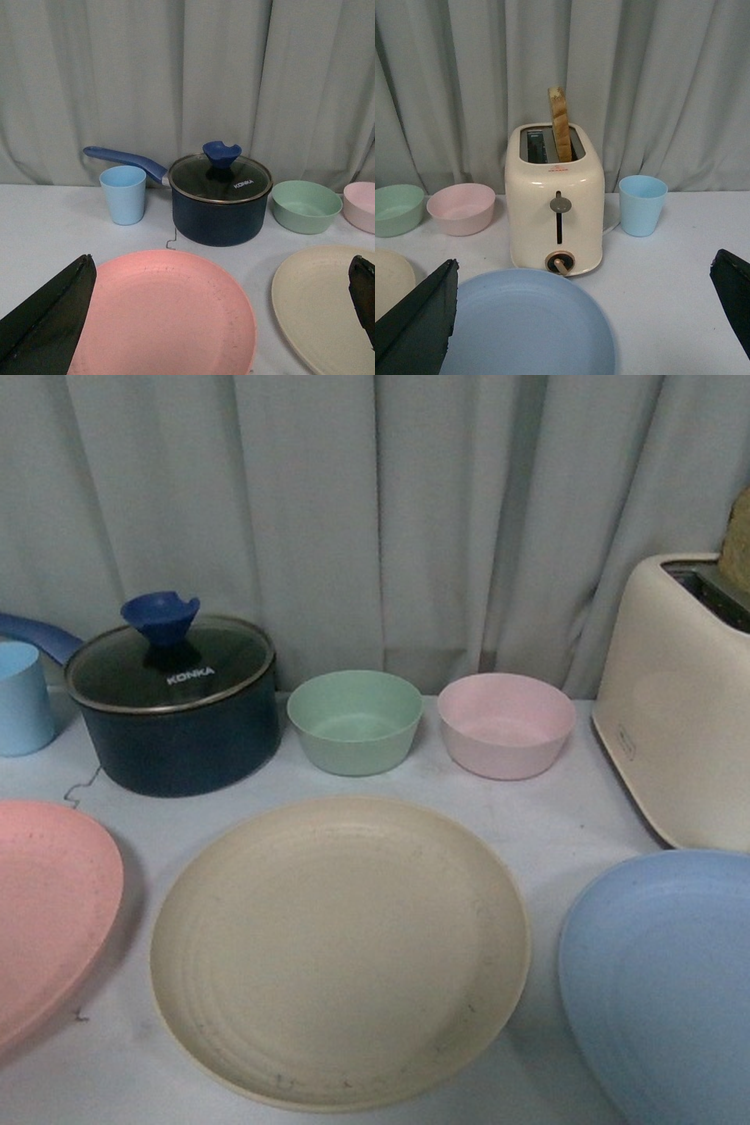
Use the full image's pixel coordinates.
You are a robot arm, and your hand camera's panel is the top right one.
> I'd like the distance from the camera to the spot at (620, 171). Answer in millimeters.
Close to 602 mm.
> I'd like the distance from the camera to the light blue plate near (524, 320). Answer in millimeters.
Close to 369 mm.
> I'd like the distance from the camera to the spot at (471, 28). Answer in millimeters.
Close to 435 mm.
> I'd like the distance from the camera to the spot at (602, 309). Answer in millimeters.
Close to 393 mm.
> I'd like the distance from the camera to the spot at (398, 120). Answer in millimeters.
Close to 529 mm.
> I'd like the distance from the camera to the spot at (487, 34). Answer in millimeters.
Close to 443 mm.
